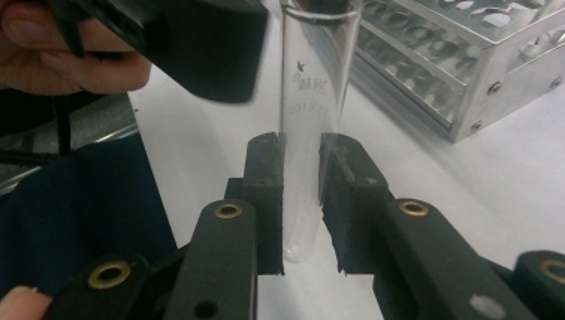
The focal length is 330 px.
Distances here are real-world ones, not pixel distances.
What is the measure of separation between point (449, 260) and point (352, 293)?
0.120 m

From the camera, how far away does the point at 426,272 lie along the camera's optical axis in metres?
0.055

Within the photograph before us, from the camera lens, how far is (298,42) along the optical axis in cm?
6.5

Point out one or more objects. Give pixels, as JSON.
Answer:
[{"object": "clear glass test tube", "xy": [313, 75]}]

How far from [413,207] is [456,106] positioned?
15.1 cm

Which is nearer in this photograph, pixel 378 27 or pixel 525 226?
pixel 525 226

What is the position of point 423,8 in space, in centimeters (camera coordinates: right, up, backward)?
(8.1, 8.7, -18.7)

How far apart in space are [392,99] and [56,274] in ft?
0.936

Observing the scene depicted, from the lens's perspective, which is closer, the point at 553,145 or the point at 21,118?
the point at 553,145

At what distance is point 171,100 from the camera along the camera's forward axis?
286mm

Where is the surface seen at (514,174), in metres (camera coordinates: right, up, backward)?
(0.138, -0.008, -0.194)

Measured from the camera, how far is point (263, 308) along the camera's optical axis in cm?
16.8

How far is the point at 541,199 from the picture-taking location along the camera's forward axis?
0.596ft

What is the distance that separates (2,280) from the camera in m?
0.229

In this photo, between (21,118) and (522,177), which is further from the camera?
(21,118)

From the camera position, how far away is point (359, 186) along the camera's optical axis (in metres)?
0.075

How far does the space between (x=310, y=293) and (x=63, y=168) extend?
0.883 ft

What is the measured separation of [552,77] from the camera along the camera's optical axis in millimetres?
213
